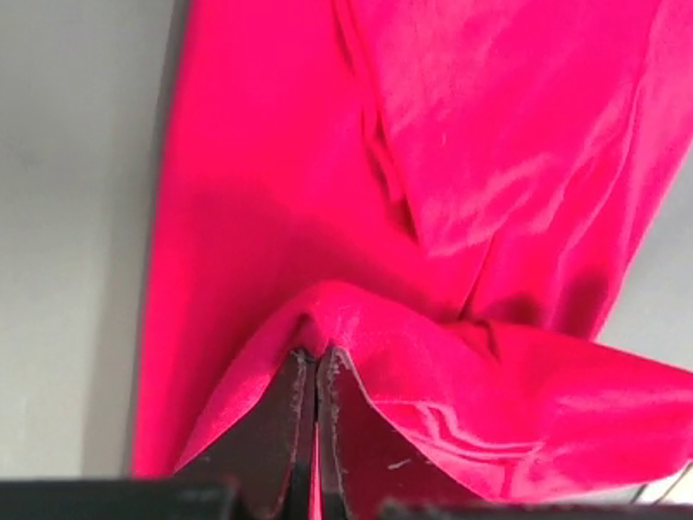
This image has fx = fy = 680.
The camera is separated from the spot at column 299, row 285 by 19.6cm.
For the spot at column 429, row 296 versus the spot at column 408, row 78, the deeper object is the spot at column 429, row 296.
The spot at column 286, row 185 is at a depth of 17.6cm.
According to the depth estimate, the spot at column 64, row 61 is 13.6cm from the camera.
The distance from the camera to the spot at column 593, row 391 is 23.4cm.
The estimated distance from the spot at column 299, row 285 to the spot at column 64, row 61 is 8.9cm.
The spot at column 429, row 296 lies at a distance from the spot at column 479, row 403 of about 4.0cm.
